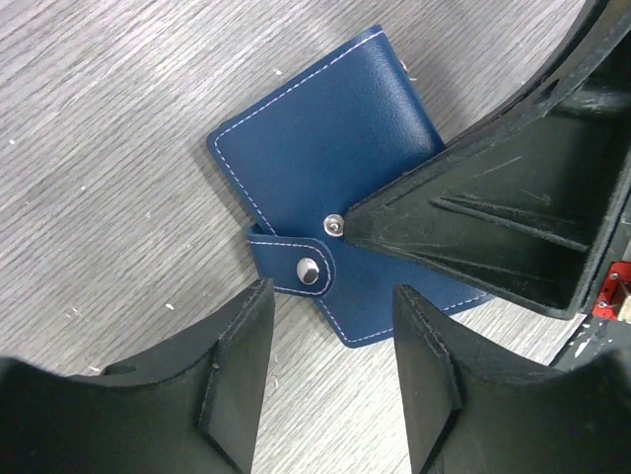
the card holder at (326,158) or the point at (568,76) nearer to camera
The point at (568,76).
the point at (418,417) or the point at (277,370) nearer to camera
The point at (418,417).
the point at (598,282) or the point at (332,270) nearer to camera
The point at (598,282).
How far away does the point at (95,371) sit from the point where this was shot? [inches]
Roughly 6.5in.
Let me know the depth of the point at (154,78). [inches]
Roughly 6.4in.
